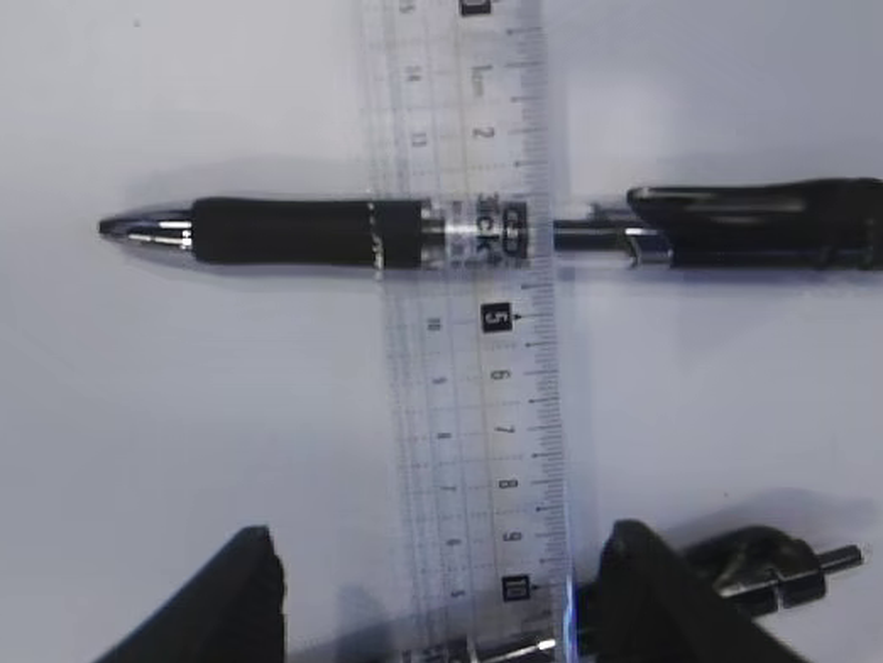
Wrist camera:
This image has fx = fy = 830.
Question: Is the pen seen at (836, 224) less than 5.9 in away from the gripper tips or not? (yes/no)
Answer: Yes

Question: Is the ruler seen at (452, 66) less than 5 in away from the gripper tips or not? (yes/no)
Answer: Yes

